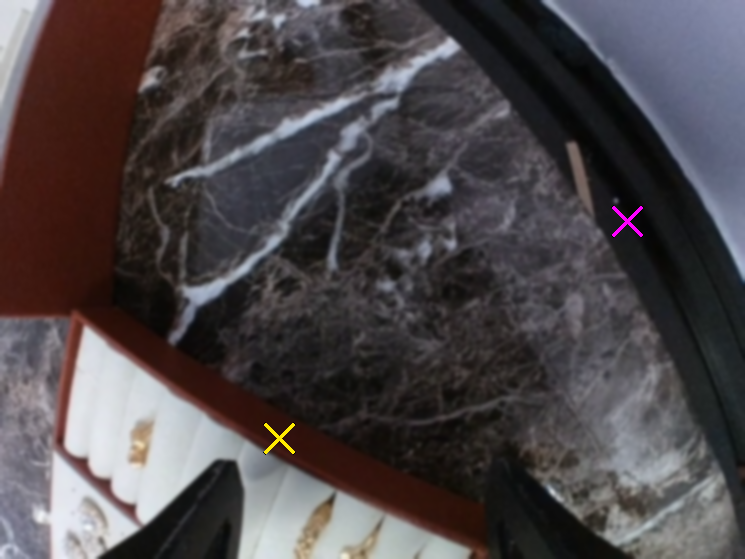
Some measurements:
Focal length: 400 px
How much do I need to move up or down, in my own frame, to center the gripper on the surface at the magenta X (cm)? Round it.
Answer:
up by 5 cm
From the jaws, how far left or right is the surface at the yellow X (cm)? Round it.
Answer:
left by 2 cm
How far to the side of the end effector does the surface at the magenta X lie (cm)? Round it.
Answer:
right by 10 cm
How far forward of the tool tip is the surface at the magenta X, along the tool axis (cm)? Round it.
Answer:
6 cm
